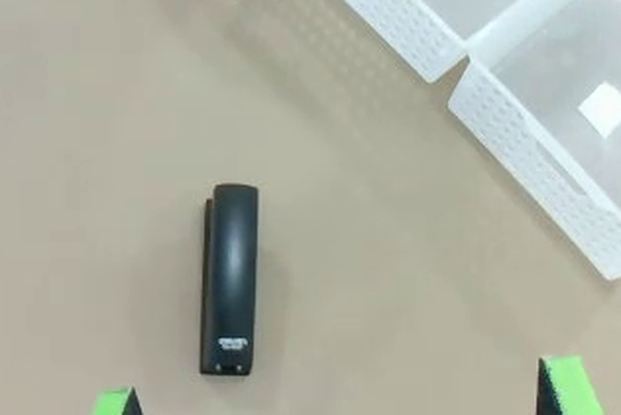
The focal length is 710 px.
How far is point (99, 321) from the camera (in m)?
0.447
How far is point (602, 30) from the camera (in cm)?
62.3
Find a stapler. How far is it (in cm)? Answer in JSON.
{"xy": [230, 282], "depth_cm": 42.1}
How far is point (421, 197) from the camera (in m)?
0.522
